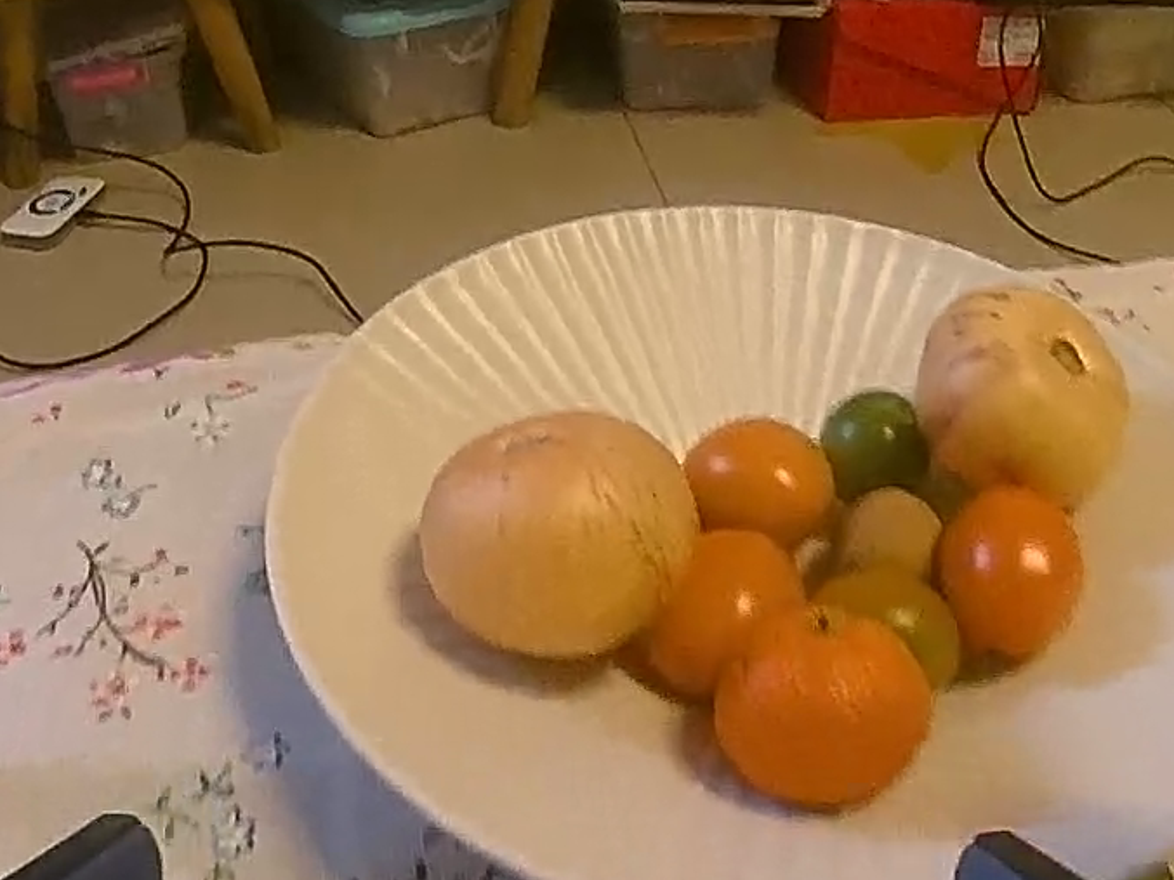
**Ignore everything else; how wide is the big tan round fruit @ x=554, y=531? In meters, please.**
0.047 meters

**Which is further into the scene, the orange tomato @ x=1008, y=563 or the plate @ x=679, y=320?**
The farther one is the plate.

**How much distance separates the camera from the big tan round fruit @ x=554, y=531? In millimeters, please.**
I'd estimate 224 millimeters.

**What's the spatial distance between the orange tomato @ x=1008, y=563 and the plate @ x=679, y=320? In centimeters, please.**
roughly 11.1 centimeters

